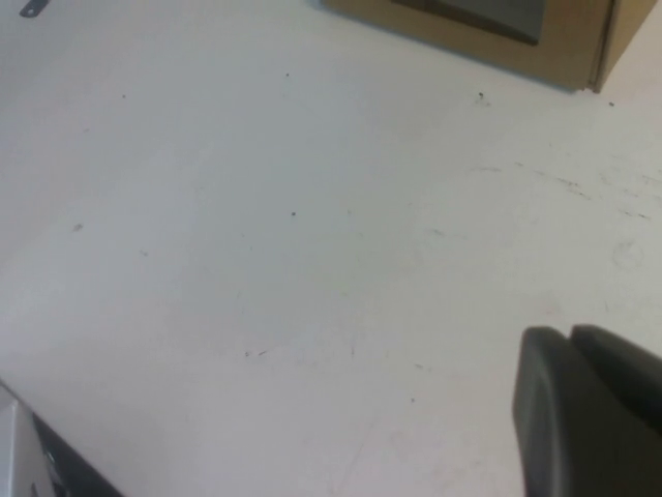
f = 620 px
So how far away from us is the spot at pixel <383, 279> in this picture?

Around 450 millimetres.

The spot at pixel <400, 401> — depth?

Around 400 millimetres.

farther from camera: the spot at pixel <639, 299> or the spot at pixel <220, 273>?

The spot at pixel <220, 273>.

